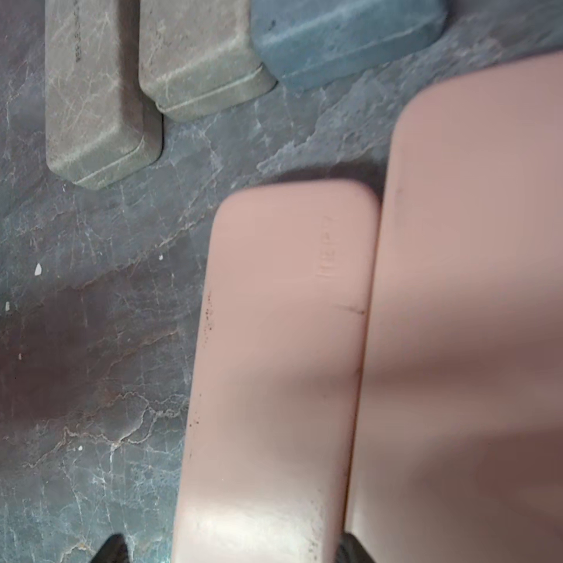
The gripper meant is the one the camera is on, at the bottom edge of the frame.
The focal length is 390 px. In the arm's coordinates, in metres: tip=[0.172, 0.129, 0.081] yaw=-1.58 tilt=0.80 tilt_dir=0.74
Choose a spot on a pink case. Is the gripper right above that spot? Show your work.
Pink case: pixel (537, 222)
Going straight down, the gripper lands at: (309, 510)
Gap right in the image: about 0.064 m
Gap up in the image: about 0.079 m
Image right, in the arm's axes = (cos(yaw), sin(yaw)) = (cos(-1.58), sin(-1.58)) = (-0.009, -1.000)
Image up, in the arm's axes = (-sin(yaw), cos(yaw)) = (1.000, -0.009)
Move = gap right * image right + gap up * image up = 0.064 * (-0.009, -1.000) + 0.079 * (1.000, -0.009) = (0.078, -0.065) m
Goal = tip + move = (0.172, 0.129) + (0.078, -0.065) = (0.250, 0.064) m
Distance to move = sqrt(0.078^2 + (-0.065)^2) = 0.102 m
Lined up (within 0.02 m)? 0.102 >= 0.02, so no
